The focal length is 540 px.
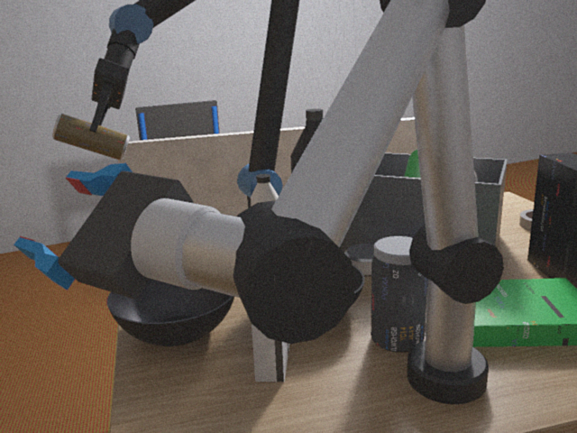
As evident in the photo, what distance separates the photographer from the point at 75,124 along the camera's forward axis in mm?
1014

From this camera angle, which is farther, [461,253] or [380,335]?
[380,335]

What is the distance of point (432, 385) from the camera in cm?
65.8

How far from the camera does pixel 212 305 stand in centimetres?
88.7

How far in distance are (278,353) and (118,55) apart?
71.3cm

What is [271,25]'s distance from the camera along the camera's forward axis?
1123 mm

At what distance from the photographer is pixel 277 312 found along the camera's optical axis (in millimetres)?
350

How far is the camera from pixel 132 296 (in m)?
0.427

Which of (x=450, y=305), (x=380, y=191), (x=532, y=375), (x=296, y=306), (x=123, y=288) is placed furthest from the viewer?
(x=380, y=191)

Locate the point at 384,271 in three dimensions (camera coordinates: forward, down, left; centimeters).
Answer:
(73.3, 7.4, -13.1)

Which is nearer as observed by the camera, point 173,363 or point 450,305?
point 450,305

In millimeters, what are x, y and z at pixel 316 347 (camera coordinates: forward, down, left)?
(790, 193, -42)

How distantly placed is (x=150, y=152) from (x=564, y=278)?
106.6cm

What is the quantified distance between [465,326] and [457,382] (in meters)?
0.068

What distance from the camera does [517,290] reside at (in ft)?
2.824

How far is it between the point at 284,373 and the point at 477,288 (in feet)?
0.904

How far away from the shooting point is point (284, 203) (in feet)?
1.266
